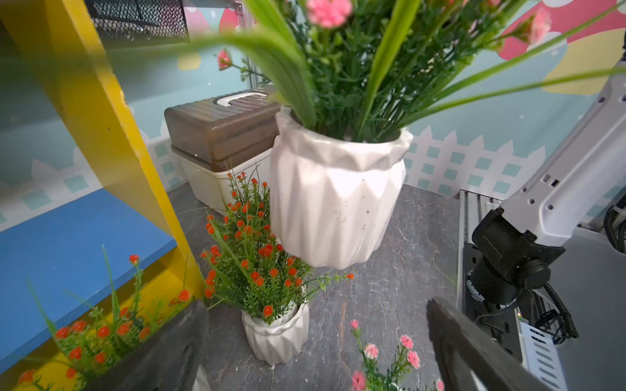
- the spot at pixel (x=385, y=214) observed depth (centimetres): 11.2
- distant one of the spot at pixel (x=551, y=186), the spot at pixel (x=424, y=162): spot at pixel (x=424, y=162)
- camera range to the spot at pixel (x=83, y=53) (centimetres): 17.3
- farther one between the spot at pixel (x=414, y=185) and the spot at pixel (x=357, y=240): spot at pixel (x=414, y=185)
